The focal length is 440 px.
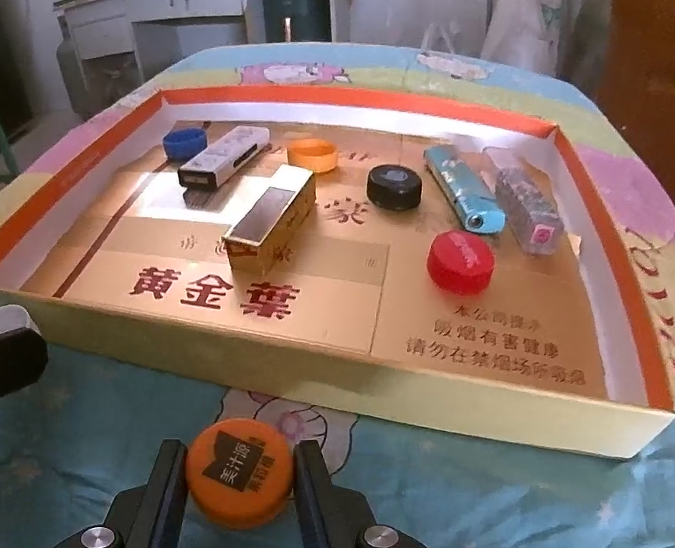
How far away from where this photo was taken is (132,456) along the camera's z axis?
0.128m

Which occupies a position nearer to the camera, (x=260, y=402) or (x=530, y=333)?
(x=260, y=402)

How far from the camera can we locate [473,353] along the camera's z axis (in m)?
0.166

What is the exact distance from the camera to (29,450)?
0.409 ft

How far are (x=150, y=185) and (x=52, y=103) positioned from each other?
9.171ft

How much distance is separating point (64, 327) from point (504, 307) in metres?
0.183

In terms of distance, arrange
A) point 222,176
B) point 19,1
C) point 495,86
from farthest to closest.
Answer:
point 19,1, point 495,86, point 222,176

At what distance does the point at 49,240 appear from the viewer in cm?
21.0

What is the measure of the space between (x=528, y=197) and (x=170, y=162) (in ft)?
0.721

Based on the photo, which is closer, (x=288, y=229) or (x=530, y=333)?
(x=530, y=333)

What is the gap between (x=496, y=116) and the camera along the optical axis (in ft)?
0.928

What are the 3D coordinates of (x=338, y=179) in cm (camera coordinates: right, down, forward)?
(0.2, -5.4, 25.3)

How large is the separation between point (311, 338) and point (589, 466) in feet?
0.385

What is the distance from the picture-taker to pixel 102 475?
12.2 cm

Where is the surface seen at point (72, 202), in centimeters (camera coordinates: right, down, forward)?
(-15.4, -4.8, 22.7)

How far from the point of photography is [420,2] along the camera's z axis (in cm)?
167.9

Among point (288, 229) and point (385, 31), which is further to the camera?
point (385, 31)

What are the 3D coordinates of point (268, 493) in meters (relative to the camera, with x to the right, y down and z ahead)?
(-0.016, 0.056, 0.102)

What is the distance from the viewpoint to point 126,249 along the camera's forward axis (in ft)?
0.676

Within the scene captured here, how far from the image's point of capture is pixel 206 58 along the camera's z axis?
0.524 m

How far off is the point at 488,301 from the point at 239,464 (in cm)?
12.8

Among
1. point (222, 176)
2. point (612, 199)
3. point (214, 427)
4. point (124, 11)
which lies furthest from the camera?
point (124, 11)

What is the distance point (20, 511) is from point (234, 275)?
0.435 feet
